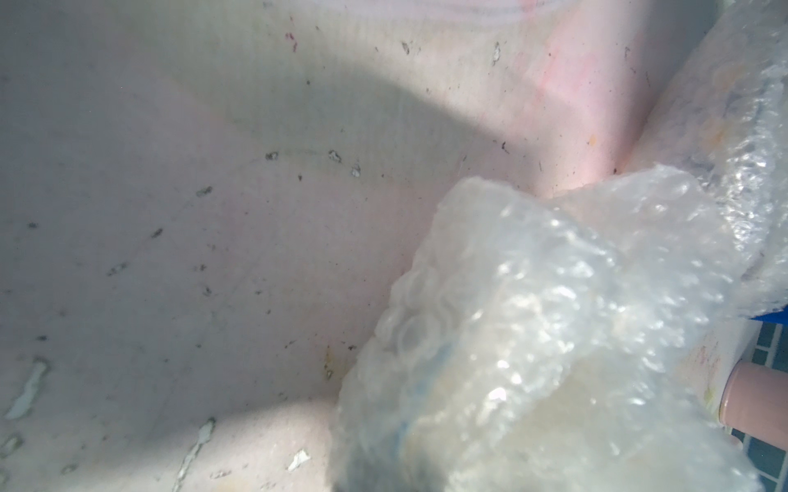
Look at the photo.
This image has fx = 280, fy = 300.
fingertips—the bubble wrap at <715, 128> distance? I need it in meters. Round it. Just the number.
0.21

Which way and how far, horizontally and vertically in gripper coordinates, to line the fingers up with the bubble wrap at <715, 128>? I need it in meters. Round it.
0.17 right, 0.08 up

